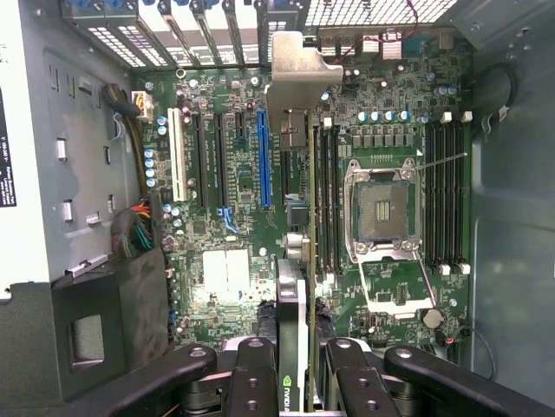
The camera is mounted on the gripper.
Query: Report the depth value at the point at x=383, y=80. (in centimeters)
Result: About 32.9 cm.
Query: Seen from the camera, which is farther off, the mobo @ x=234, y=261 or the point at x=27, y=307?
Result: The mobo @ x=234, y=261.
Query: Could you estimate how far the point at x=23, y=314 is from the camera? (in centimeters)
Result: About 19.1 cm.
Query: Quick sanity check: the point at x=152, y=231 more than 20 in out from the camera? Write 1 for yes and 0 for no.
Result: 0
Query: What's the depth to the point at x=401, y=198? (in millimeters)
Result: About 339 mm.
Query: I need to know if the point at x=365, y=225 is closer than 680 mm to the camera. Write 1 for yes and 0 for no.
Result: 1
